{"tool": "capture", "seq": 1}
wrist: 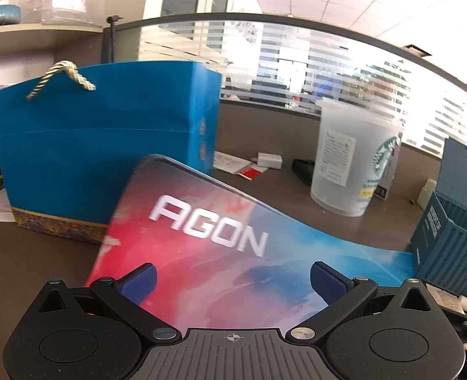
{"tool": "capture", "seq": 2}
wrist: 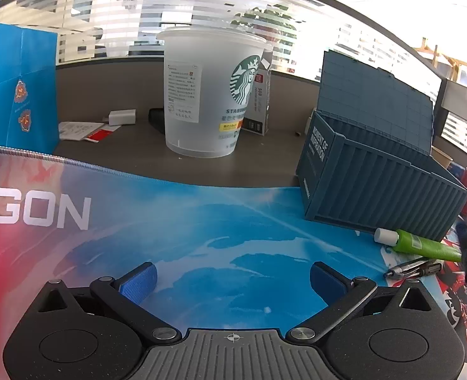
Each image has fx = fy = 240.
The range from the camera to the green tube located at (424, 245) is 20.1 cm.
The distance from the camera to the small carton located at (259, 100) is 40.7 cm.
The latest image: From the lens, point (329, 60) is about 28.1 cm away.
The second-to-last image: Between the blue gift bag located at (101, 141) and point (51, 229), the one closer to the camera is the blue gift bag located at (101, 141).
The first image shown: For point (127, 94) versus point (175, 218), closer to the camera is point (127, 94).
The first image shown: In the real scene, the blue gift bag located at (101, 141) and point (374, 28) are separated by 499.2 cm, point to point.
